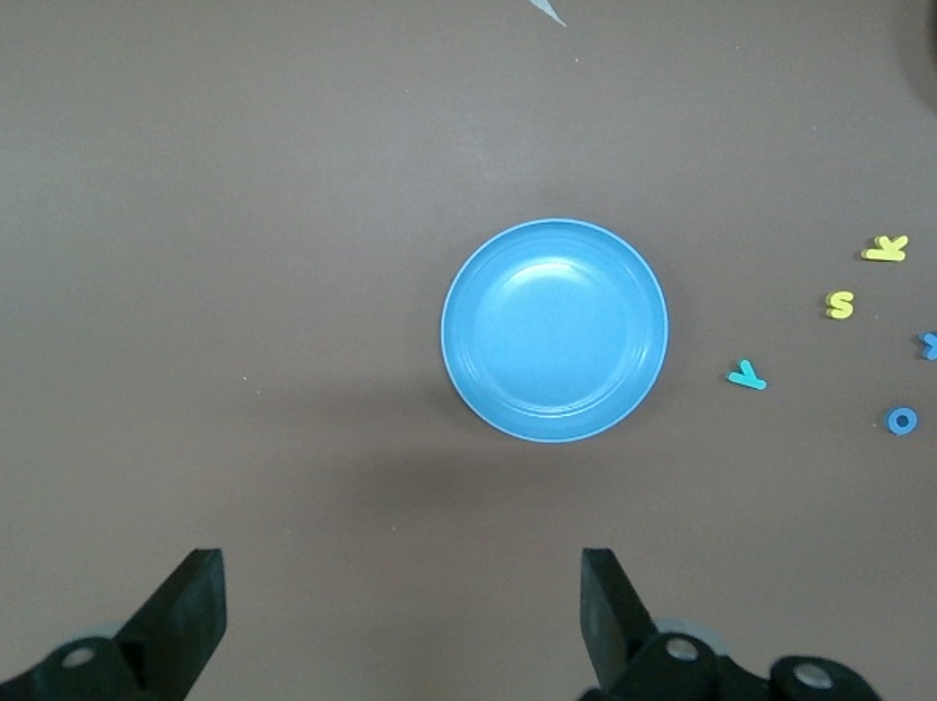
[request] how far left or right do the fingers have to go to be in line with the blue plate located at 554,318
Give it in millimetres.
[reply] 110 millimetres to the right, roughly.
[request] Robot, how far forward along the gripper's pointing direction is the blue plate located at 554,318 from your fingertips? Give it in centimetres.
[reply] Roughly 38.5 centimetres ahead of the tips.
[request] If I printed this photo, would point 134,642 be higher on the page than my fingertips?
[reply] No.
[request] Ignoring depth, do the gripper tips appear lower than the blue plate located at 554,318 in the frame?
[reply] Yes.
